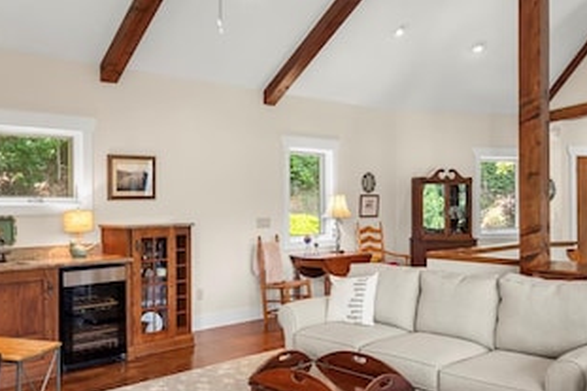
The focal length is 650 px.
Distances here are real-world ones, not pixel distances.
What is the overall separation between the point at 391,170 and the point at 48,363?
5319mm

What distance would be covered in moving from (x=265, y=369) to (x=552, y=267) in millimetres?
2317

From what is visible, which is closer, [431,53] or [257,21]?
[257,21]

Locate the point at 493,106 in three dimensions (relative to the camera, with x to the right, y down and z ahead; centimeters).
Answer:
(296, -133, 951)

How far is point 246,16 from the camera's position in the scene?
5986mm

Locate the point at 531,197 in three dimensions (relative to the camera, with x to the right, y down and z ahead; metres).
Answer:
(1.67, 0.00, 4.58)

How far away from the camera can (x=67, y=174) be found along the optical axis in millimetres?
5846

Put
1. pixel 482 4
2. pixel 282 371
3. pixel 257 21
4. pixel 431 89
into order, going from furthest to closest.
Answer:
pixel 431 89 → pixel 482 4 → pixel 257 21 → pixel 282 371

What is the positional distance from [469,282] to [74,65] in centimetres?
384

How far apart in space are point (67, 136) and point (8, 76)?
29.6 inches

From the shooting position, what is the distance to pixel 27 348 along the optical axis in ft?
12.4

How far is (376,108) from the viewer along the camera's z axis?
8764 mm

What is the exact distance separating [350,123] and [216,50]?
2627 mm

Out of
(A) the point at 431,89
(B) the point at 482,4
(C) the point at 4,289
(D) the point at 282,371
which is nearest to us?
(D) the point at 282,371

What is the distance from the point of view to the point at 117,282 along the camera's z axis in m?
5.59

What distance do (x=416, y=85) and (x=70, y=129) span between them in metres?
4.69

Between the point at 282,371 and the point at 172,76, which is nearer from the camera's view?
the point at 282,371

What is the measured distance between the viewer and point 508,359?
367 centimetres

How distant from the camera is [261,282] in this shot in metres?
7.03

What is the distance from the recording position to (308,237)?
7.80 meters

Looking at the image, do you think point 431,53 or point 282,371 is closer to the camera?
point 282,371

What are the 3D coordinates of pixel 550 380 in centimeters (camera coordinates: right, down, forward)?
(122, 87, 319)

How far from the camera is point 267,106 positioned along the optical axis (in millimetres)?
7404
